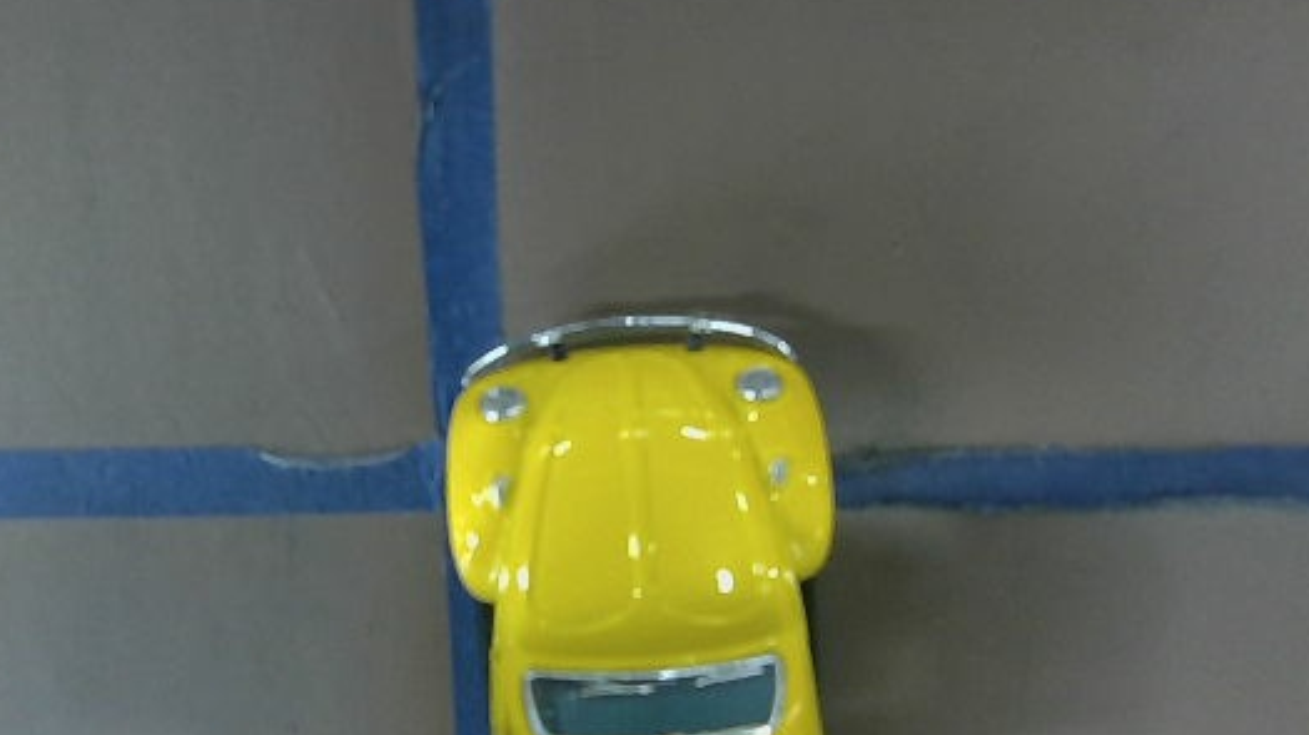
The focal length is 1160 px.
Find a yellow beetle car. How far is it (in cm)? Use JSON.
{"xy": [644, 482], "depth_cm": 13.5}
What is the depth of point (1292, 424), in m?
0.16
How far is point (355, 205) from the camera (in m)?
0.16
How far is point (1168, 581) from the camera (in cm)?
16.4
